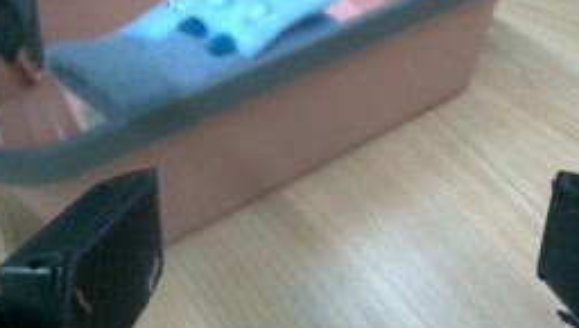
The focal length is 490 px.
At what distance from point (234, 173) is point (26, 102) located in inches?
6.49

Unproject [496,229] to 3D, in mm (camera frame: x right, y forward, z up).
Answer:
(98, 229, -31)

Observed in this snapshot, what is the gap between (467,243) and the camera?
0.225m

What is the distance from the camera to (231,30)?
229mm

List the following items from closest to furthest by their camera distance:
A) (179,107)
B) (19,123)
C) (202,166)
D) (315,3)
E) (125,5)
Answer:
(179,107) < (202,166) < (315,3) < (19,123) < (125,5)

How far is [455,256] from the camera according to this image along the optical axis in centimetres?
22.1

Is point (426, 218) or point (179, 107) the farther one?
point (426, 218)

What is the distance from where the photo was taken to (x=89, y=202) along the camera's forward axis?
0.078 m

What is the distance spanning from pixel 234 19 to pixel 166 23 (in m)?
0.034

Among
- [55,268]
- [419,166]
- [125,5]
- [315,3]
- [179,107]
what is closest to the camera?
[55,268]

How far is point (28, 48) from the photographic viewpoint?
10.4cm

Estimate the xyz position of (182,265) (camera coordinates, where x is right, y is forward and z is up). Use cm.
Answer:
(-5.0, 22.9, -4.8)

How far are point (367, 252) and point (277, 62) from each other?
0.098 metres

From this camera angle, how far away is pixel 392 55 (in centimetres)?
22.5

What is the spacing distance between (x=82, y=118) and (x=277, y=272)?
157 millimetres

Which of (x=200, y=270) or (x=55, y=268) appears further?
(x=200, y=270)

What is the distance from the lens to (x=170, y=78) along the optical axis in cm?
20.6

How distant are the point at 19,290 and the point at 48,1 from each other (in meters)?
0.297

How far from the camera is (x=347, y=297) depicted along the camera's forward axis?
213mm

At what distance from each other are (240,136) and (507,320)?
0.135m

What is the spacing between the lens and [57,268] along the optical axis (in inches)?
2.42

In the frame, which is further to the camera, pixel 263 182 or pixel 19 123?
pixel 19 123

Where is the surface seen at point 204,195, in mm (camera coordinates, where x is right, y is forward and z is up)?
(-38, 223, -14)
